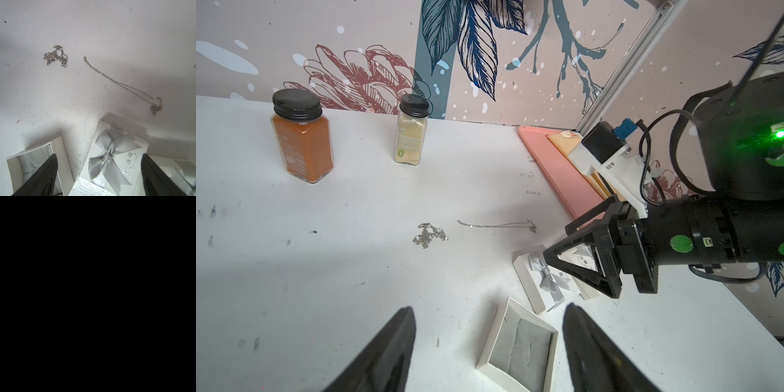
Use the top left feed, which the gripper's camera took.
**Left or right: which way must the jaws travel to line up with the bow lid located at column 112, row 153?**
right

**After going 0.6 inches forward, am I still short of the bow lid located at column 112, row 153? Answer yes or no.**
yes

